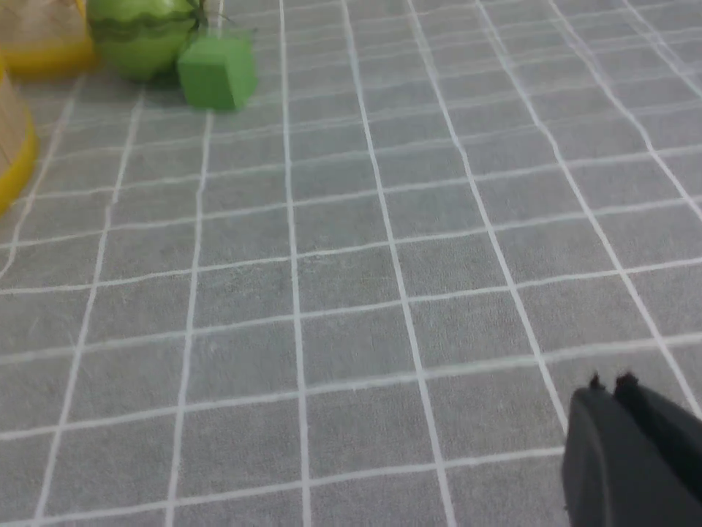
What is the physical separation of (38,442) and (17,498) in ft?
0.08

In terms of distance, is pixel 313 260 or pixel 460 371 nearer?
pixel 460 371

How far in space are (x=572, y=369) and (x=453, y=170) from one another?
137 millimetres

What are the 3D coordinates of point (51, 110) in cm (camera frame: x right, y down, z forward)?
(-19.6, -10.0, 43.9)

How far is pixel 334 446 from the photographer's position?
0.24 m

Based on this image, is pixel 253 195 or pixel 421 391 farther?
pixel 253 195

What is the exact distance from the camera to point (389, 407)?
25.3 cm

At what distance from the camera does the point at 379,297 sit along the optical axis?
11.61 inches

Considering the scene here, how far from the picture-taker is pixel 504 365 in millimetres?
262

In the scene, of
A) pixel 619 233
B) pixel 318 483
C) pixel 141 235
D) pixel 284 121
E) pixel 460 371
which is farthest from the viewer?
pixel 284 121

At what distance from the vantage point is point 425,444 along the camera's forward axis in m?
0.24

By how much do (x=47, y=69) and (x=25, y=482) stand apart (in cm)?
32.7

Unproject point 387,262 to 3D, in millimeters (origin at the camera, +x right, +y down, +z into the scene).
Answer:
(17, 0, 310)

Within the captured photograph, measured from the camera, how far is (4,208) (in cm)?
36.5

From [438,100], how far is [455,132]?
0.117 ft

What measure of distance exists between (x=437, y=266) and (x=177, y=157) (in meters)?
0.17

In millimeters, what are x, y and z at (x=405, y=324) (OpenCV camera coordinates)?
(23, 26, 282)

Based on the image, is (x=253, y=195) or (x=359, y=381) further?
(x=253, y=195)

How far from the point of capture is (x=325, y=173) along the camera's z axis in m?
0.36

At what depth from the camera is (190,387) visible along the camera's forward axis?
270mm

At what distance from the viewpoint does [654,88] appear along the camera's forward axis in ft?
1.29

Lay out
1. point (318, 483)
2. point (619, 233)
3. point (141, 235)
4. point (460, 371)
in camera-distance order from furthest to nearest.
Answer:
1. point (141, 235)
2. point (619, 233)
3. point (460, 371)
4. point (318, 483)

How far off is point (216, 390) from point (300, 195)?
126mm
